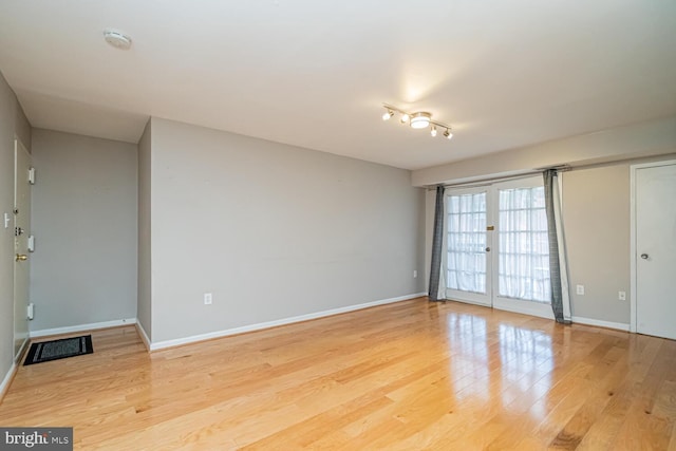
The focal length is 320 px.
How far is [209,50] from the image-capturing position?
206cm

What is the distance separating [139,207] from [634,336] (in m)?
6.13

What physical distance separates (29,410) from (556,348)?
14.9 feet

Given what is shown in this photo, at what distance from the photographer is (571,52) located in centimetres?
205

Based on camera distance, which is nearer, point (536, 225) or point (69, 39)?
point (69, 39)

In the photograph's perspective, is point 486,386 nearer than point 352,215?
Yes

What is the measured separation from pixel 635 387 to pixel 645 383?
141mm

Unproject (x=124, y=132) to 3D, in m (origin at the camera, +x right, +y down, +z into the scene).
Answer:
(-2.53, -1.10, 3.76)

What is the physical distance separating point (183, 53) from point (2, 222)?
1857mm

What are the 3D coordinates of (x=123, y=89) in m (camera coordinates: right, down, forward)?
(-1.78, -1.13, 2.62)

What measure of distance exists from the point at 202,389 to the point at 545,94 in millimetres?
3664

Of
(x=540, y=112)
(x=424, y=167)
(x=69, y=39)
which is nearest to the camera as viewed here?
(x=69, y=39)

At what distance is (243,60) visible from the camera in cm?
218

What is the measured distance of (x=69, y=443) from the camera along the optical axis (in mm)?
1802

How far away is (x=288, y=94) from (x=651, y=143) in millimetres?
3799

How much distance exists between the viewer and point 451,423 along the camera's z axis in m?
2.01

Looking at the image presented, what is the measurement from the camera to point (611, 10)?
1664 millimetres

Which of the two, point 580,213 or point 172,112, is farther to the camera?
point 580,213

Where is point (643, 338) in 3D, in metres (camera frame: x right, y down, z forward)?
(3.46, 1.28, 3.59)

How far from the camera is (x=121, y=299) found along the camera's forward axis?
409 cm

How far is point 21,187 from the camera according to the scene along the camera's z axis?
3055 millimetres

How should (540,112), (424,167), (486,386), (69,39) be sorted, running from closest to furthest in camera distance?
1. (69,39)
2. (486,386)
3. (540,112)
4. (424,167)

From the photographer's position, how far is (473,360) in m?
2.99
